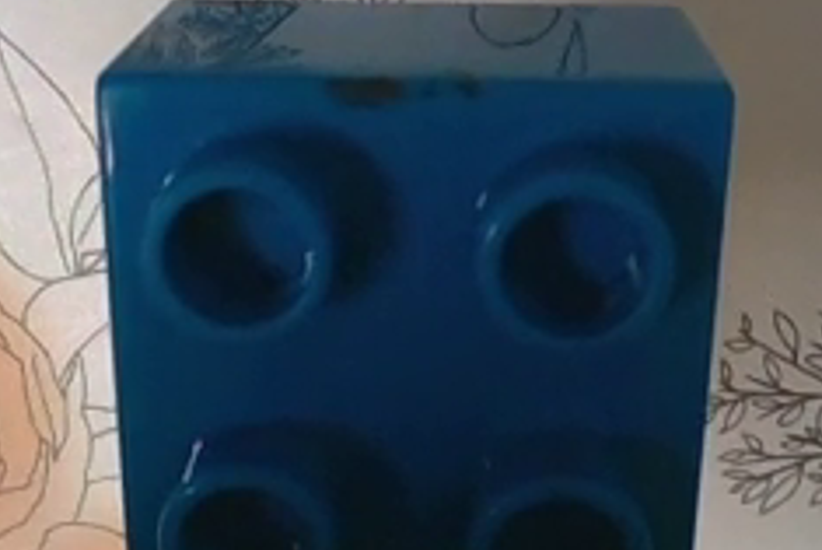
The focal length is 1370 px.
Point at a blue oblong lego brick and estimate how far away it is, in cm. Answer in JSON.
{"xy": [421, 457], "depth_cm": 7.3}
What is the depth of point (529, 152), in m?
0.068
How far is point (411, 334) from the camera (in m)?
0.071
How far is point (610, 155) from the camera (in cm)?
6.8
